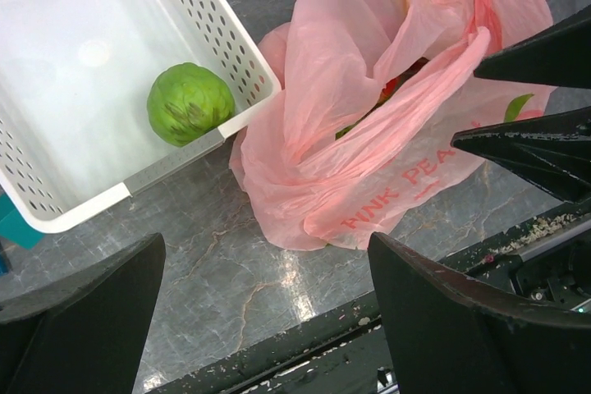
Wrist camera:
**If you ran np.fliplr on the photo, which side would the perforated basket seen at (x=41, y=69) appear on, right or left?
a: left
b: right**
b: right

**Would turning the camera right reduce the error in centring the bumpy green fruit seen at (x=191, y=104)?
a: yes
b: no**
b: no

